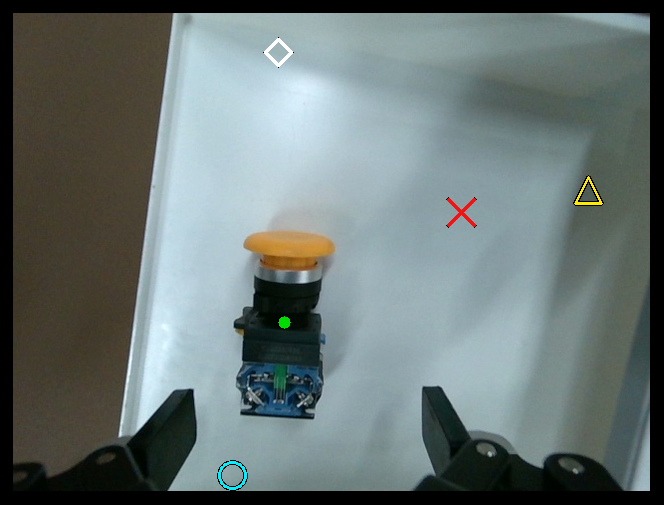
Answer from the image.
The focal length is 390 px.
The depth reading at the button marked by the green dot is 188 mm.
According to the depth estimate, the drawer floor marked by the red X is 212 mm from the camera.
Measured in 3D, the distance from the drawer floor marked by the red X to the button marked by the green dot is 112 mm.
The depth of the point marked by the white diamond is 198 mm.
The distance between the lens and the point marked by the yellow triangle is 211 mm.
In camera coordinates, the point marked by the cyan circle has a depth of 233 mm.
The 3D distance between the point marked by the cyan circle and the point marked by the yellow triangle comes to 266 mm.
